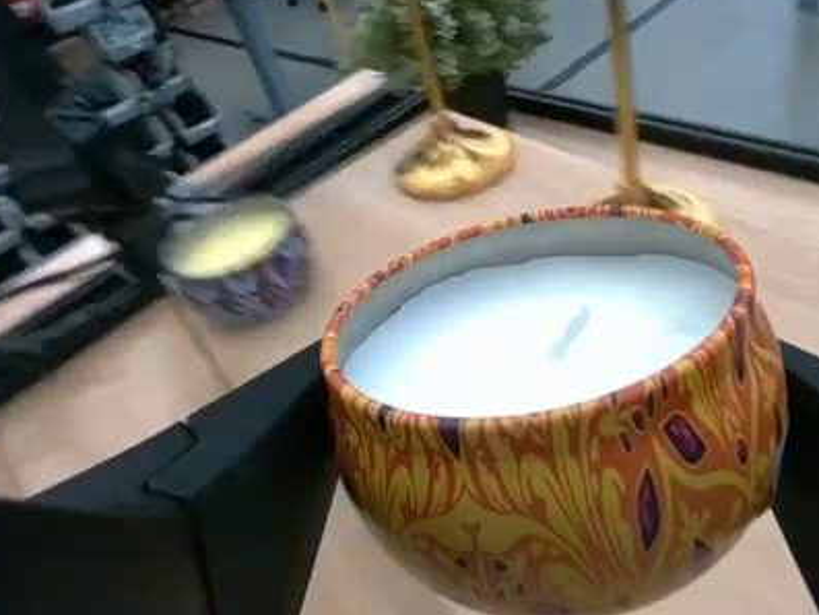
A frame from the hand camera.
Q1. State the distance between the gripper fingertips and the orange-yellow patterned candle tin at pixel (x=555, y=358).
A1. 19 mm.

